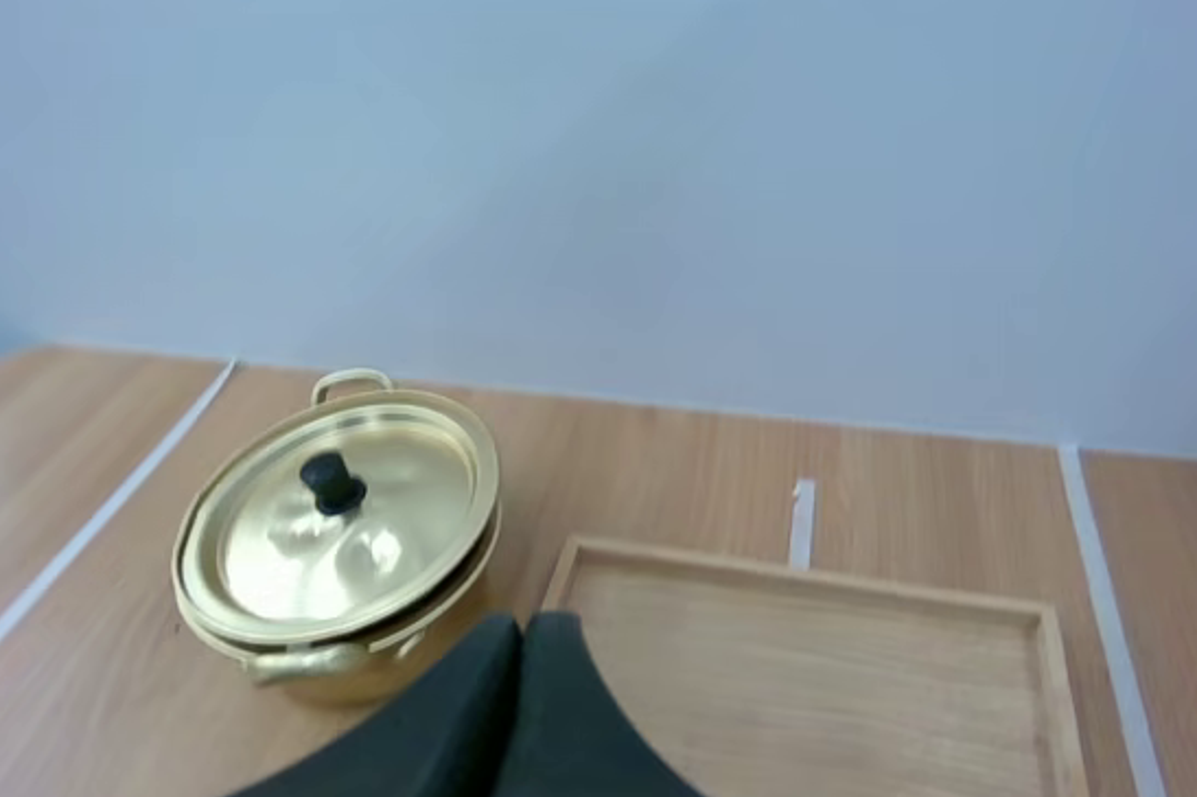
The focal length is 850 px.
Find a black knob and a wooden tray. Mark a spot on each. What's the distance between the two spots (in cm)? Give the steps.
Black knob: pixel (338, 491), depth ≈ 39.0 cm
Wooden tray: pixel (882, 725), depth ≈ 37.7 cm
Gap in the image plane ≈ 26.8 cm
Depth gap = 39.0 - 37.7 = 1.3 cm
Total distance = sqrt(gap in the image plane^2 + depth gap^2) = sqrt(26.8^2 + 1.3^2) = 26.8 cm
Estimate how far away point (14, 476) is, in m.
0.523
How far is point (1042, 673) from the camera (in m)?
0.391
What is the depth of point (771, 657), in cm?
40.4
